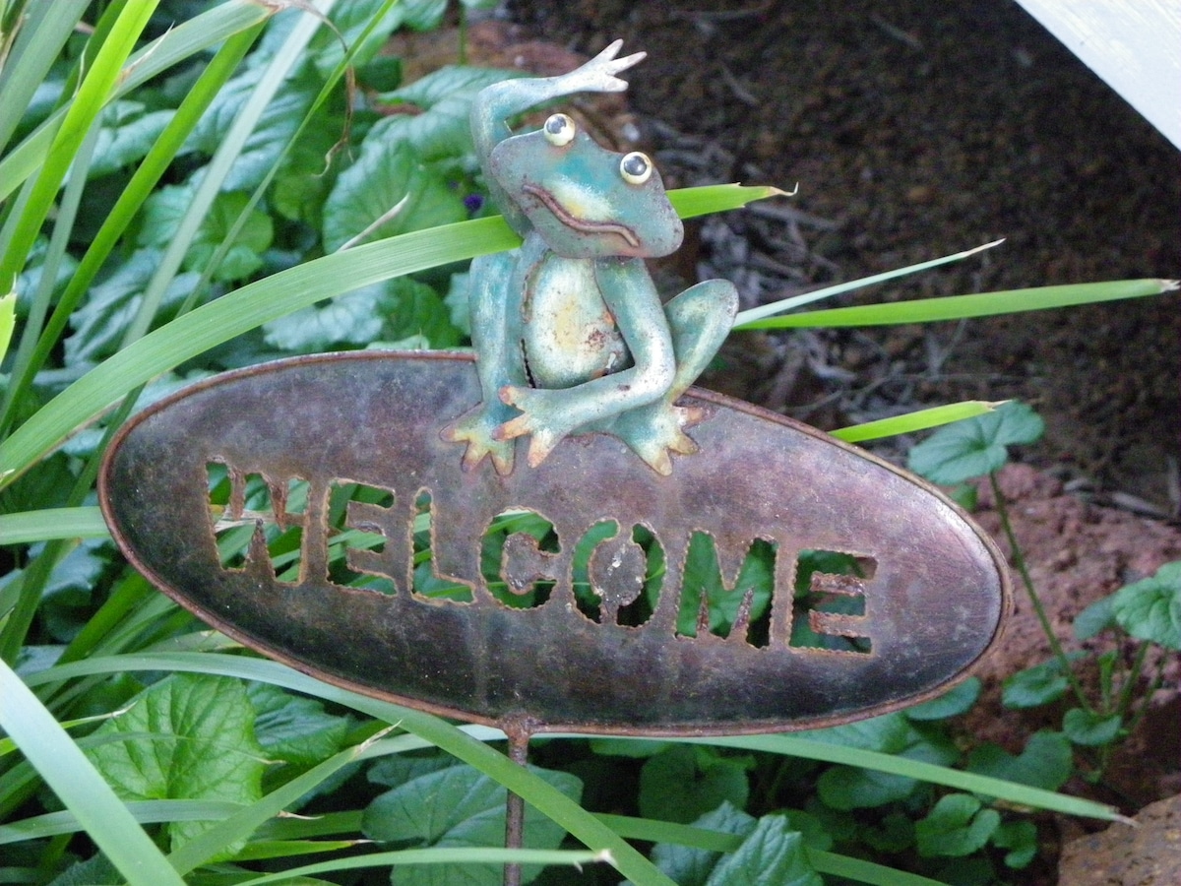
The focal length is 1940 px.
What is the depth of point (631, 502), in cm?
57.8
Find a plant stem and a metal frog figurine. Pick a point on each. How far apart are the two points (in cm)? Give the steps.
Plant stem: pixel (1033, 593), depth ≈ 82.1 cm
Metal frog figurine: pixel (581, 288), depth ≈ 56.2 cm
Offset across the image ≈ 21.9 cm
Depth offset = 82.1 - 56.2 = 25.9 cm
Straight-line distance = √(offset across the image² + depth offset²) = √(21.9² + 25.9²) = 33.9 cm
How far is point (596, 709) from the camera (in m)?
0.60
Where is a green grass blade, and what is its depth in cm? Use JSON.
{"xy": [916, 770], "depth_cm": 63.5}
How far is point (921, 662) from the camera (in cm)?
58.1
